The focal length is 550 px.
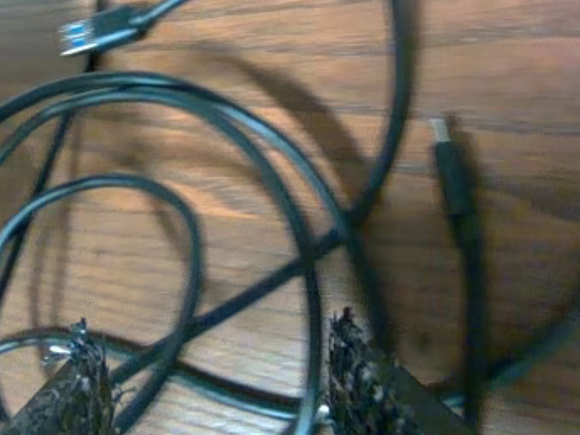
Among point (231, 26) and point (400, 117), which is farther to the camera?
point (231, 26)

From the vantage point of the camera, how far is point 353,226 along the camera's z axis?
150 millimetres

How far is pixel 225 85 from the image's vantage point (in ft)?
0.583

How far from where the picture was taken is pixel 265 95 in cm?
17.1

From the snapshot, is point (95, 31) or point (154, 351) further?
point (95, 31)

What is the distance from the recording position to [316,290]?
0.150 m

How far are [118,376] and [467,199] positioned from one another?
11.4 centimetres

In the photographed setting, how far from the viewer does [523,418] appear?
0.129 m

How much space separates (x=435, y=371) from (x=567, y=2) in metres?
0.094

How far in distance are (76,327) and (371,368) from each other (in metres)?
0.127

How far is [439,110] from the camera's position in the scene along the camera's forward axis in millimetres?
149

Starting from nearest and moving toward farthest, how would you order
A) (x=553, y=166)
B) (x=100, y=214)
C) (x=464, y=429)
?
1. (x=464, y=429)
2. (x=553, y=166)
3. (x=100, y=214)

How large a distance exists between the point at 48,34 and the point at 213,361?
159 millimetres

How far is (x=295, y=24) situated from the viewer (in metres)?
0.171

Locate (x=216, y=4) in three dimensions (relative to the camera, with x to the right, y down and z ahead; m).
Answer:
(-0.025, -0.074, 0.185)

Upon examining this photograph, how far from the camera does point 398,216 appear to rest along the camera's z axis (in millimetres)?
148

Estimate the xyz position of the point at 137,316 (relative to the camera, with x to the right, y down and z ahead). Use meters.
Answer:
(-0.050, 0.032, 0.175)

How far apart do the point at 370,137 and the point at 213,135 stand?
0.051 metres

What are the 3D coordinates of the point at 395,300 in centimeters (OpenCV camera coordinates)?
(2.6, 2.1, 14.4)

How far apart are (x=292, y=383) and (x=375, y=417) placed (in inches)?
3.08

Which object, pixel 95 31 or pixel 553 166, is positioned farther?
pixel 95 31

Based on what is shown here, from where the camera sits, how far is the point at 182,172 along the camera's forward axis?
7.00 inches

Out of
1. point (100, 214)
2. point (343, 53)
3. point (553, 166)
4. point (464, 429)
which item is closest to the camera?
point (464, 429)
